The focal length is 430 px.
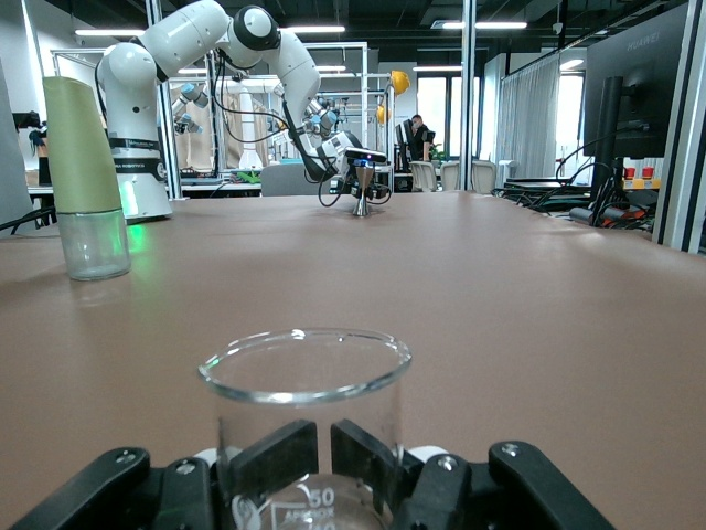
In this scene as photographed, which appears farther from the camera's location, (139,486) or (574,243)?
(574,243)

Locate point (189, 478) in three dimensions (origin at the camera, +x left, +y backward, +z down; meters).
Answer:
(0.042, -0.106, 0.053)

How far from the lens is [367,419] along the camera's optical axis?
0.340 feet

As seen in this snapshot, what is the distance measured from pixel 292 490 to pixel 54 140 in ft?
1.79

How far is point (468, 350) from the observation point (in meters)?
0.31

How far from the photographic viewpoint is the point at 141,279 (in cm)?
52.4

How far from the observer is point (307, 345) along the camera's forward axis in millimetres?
158

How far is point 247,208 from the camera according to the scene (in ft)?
4.32

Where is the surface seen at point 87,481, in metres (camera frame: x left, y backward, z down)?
(0.058, -0.091, 0.046)

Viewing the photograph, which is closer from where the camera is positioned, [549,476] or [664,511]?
[549,476]

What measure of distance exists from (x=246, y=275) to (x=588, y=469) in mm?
432

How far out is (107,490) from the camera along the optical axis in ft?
0.30

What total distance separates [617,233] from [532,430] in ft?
2.17

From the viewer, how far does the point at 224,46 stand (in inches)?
44.95

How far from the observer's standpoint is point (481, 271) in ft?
1.75

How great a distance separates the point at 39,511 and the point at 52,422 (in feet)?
0.62

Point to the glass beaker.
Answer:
(303, 424)
